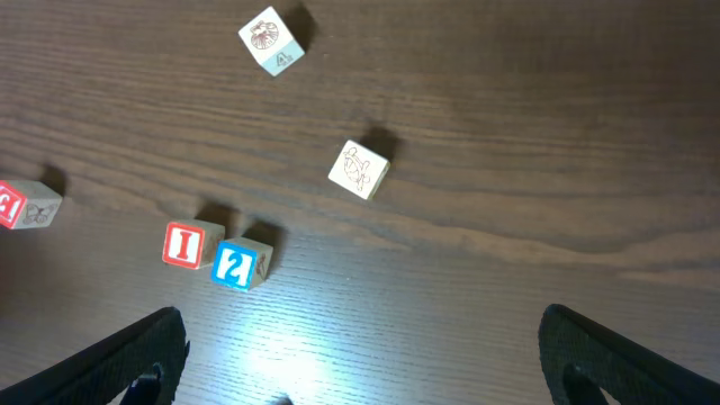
How wide is the white block at (361, 167), for grasping purposes? In mm, please.
Answer: 33 millimetres.
